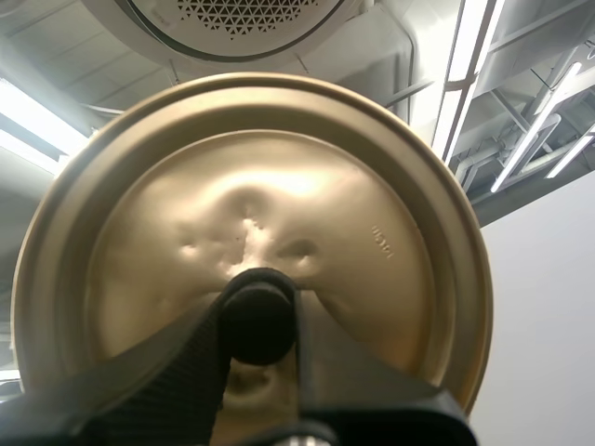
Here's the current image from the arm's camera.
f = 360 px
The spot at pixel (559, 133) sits 486 cm from the camera.
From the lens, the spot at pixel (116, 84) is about 220 cm away.
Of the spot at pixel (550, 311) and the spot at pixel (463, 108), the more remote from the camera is the spot at pixel (463, 108).
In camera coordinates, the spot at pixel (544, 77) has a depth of 360 cm.
